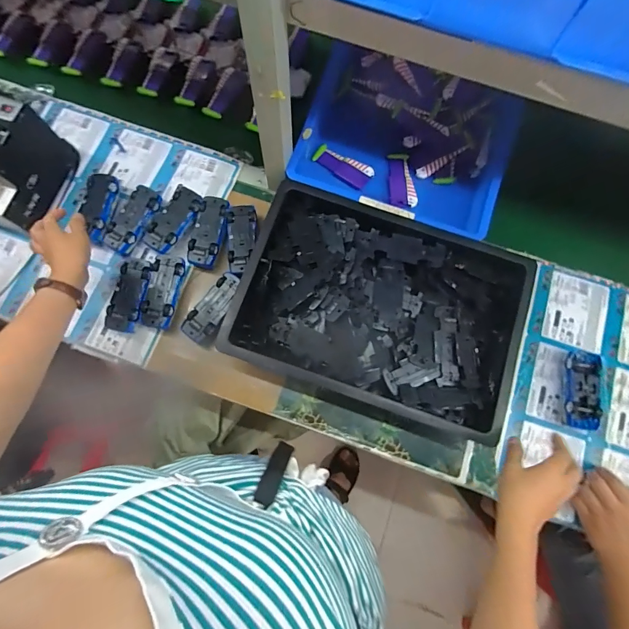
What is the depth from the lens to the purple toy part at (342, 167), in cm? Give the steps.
Edges: (315, 151), (369, 180)
True size across the line of sight ≈ 12.4 cm
Size in the image = √((369 − 315)² + (180 − 151)²) = 61 px
Focal length ≈ 370 px
Depth = focal length × true size / size in the image = 370 × 12.4 / 61 = 75.2 cm
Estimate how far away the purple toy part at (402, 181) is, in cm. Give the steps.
Edges: (401, 153), (405, 208)
True size across the line of sight ≈ 11.0 cm
Size in the image = √((405 − 401)² + (208 − 153)²) = 55 px
Depth = focal length × true size / size in the image = 370 × 11.0 / 55 = 74.0 cm
